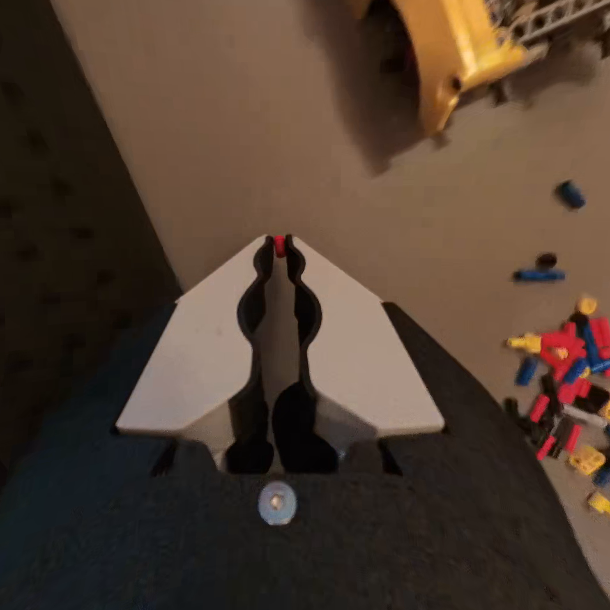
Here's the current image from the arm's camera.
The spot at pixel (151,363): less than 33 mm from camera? Nope
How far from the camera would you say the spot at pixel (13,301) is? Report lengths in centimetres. Approximately 13.5 cm.
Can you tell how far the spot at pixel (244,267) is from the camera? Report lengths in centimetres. Around 10.9 cm.
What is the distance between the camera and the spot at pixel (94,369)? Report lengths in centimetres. It's about 14.8 cm away.
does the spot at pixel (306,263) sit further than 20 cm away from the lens Nope
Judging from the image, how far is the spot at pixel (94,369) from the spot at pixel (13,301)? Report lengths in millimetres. That's roughly 45 mm.
